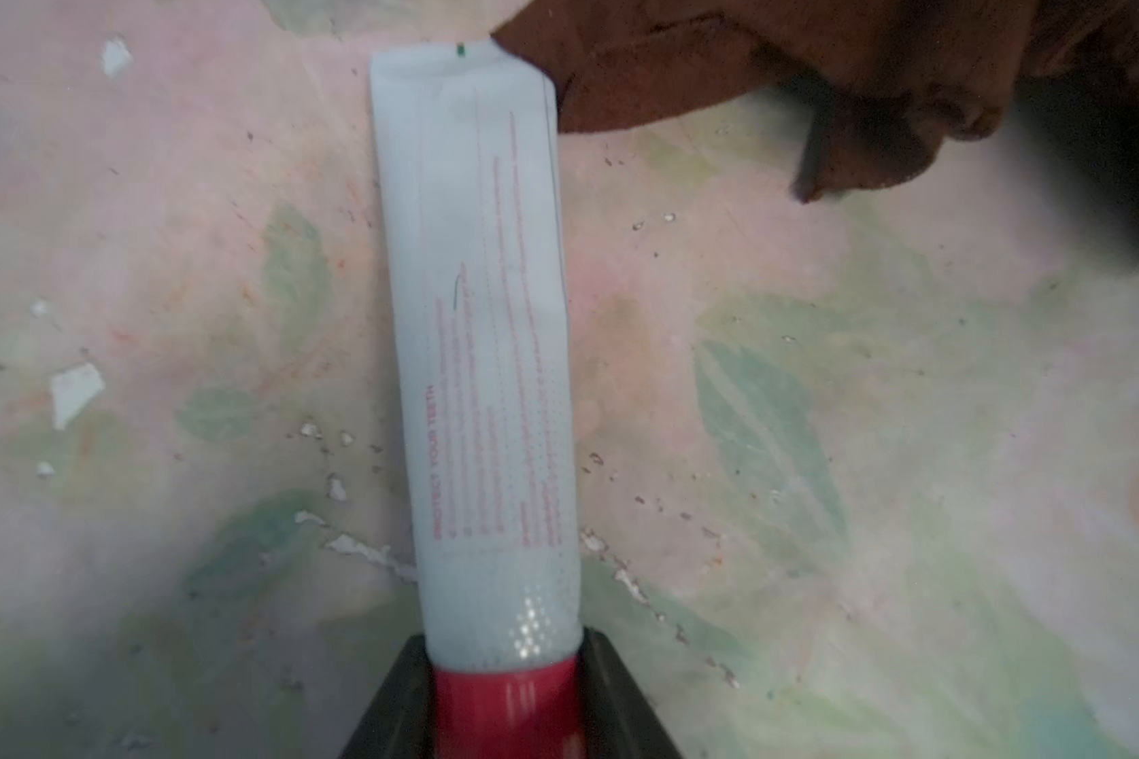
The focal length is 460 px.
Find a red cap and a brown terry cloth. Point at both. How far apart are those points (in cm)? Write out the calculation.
Red cap: at (513, 715), depth ≈ 7.7 cm
Brown terry cloth: at (921, 26), depth ≈ 9.3 cm
Gap across the image ≈ 14.6 cm
Depth gap = 9.3 - 7.7 = 1.6 cm
Distance = sqrt(gap across the image^2 + depth gap^2) = sqrt(14.6^2 + 1.6^2) = 14.7 cm
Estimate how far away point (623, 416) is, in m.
0.109
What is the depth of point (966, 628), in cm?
9.8
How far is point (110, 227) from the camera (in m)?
0.123
